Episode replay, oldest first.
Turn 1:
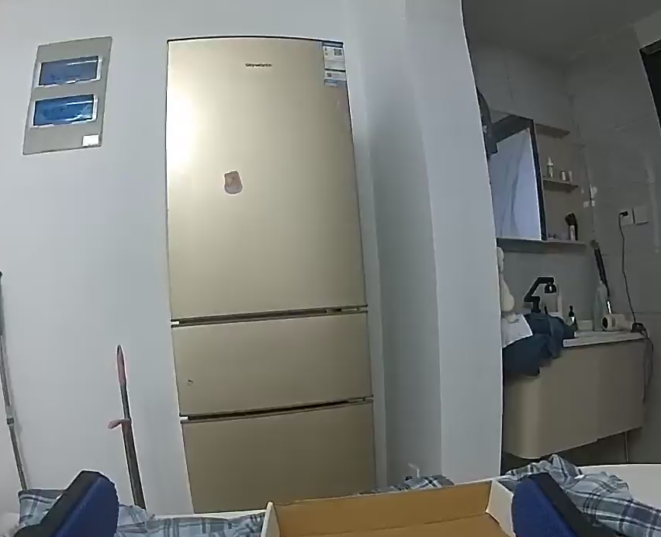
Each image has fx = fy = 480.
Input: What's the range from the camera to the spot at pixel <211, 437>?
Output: 1.16 m
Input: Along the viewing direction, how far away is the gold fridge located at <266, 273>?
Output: 1.24 m
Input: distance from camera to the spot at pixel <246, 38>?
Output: 1.30 m
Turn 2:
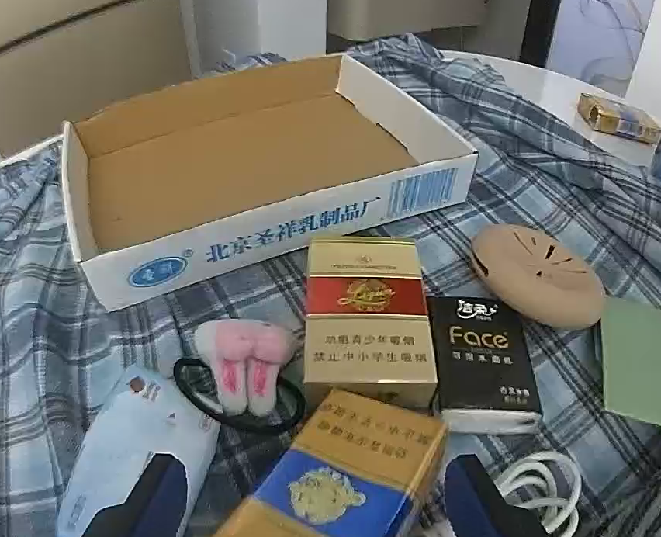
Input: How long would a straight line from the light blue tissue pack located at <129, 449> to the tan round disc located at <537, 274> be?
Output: 0.20 m
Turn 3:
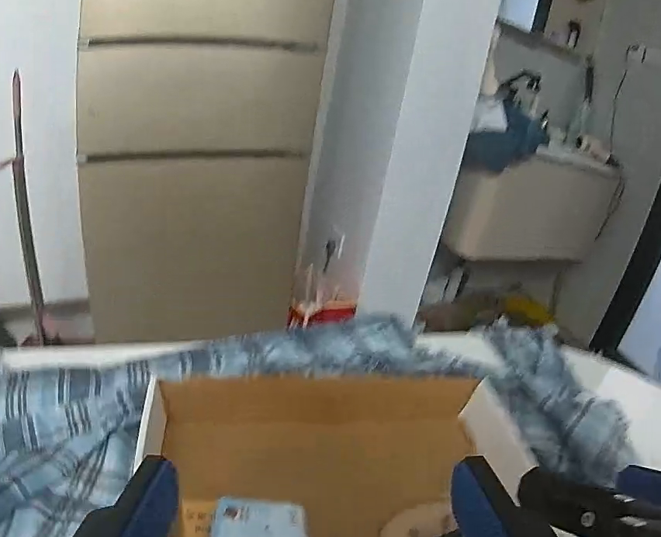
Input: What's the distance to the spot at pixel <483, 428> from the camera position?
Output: 0.33 m
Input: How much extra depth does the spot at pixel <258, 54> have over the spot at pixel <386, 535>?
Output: 0.69 m
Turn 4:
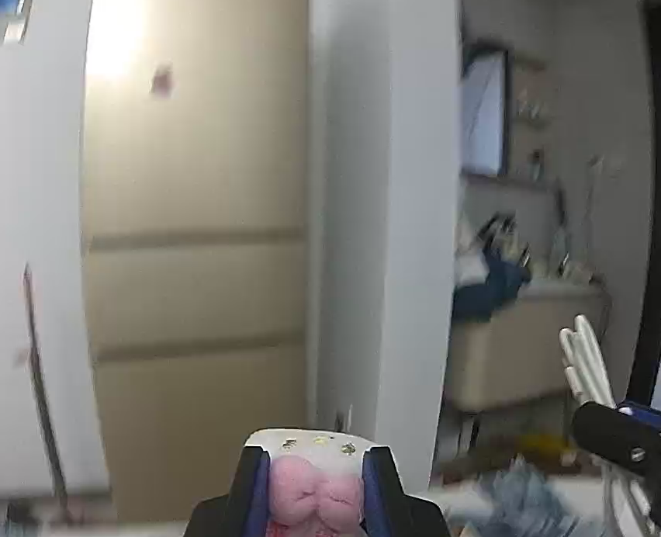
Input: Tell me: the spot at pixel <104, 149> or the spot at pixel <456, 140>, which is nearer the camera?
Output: The spot at pixel <104, 149>
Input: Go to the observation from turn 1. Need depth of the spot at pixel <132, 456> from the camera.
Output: 1.25 m
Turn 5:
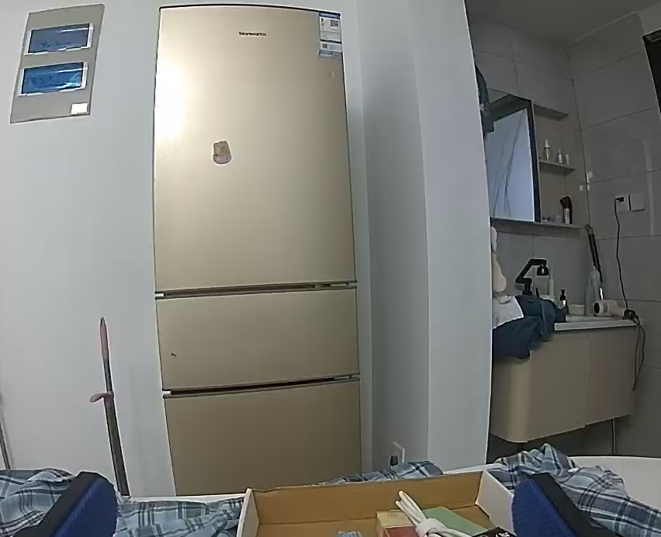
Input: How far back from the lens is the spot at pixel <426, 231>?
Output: 1.45 m
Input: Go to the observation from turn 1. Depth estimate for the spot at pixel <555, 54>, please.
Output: 2.27 m
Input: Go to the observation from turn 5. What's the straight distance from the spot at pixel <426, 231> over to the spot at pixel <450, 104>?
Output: 0.45 m
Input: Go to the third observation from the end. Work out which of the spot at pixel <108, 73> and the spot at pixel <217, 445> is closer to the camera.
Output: The spot at pixel <217, 445>
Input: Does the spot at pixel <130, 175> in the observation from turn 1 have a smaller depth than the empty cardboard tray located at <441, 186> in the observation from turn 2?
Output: No
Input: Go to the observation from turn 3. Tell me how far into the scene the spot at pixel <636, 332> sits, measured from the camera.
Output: 1.79 m
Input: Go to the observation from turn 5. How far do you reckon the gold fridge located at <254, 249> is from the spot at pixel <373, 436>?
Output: 1.02 m
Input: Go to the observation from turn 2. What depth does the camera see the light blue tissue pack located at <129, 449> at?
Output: 0.15 m
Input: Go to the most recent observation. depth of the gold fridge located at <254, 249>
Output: 1.21 m
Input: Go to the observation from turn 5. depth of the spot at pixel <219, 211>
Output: 1.18 m
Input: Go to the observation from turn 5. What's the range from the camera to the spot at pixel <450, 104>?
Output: 1.49 m
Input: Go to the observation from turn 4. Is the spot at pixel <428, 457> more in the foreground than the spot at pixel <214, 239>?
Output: No
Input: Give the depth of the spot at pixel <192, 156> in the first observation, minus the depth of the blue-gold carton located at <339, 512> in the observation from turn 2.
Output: 1.08 m
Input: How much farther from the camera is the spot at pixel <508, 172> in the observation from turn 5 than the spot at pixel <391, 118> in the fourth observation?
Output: 0.93 m
